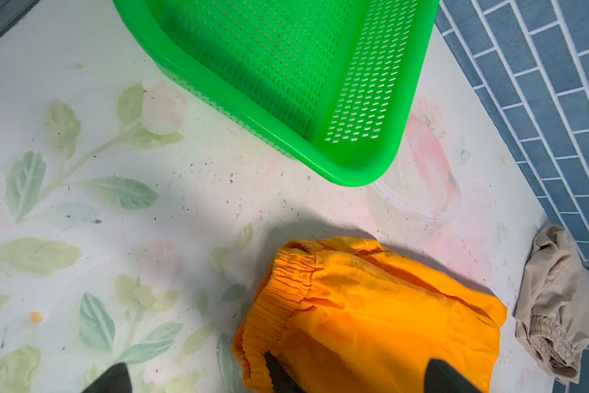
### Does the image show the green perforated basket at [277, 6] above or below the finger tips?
above

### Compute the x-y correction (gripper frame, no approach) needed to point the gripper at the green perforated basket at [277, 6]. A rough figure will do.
1 centimetre to the right, 12 centimetres up

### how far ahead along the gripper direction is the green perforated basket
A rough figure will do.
33 centimetres

